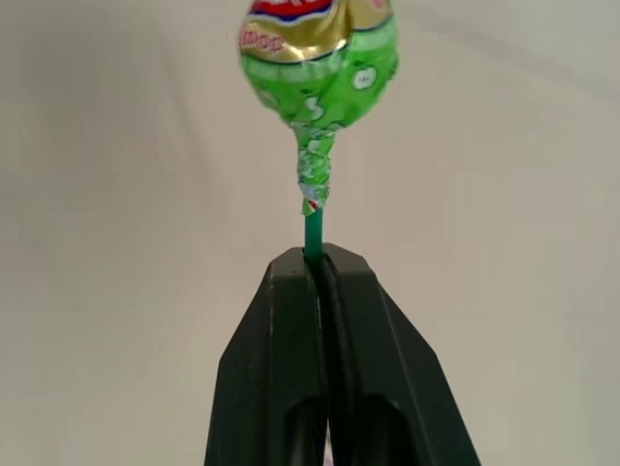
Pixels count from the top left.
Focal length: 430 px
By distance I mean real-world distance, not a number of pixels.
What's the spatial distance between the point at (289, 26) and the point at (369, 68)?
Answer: 0.017 m
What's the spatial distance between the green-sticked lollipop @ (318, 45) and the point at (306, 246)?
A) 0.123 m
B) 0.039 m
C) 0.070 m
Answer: B
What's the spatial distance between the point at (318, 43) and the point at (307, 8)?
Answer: 0.007 m
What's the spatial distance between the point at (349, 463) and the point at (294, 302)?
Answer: 0.025 m
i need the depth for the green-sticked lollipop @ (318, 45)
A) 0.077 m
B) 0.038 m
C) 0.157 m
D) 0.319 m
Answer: A
